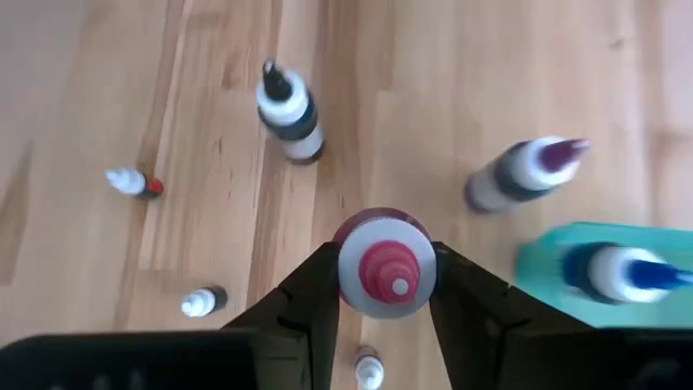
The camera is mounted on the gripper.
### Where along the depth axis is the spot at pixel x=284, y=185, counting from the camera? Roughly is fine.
280 millimeters.

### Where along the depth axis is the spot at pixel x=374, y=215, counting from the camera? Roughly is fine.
104 millimeters.

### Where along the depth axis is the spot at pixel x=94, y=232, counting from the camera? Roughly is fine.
274 millimeters.

